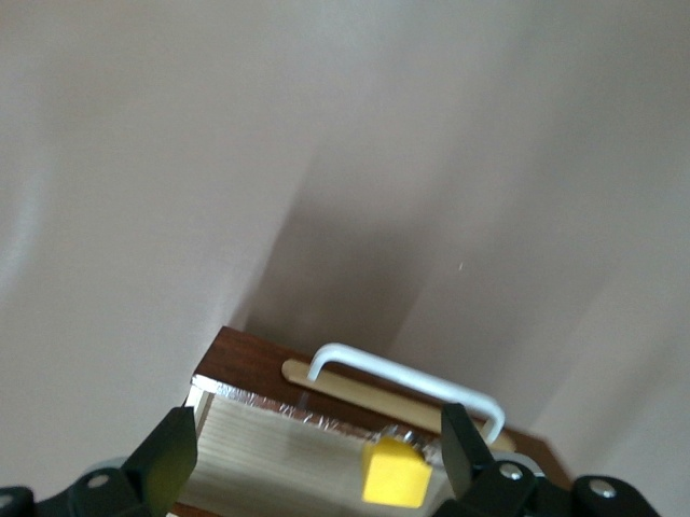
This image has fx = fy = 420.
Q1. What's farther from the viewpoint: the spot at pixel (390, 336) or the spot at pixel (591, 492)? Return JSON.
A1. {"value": "spot at pixel (390, 336)"}

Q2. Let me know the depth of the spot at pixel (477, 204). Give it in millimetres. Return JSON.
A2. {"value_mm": 432}

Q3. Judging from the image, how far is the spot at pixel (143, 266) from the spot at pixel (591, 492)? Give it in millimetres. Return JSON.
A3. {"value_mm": 451}

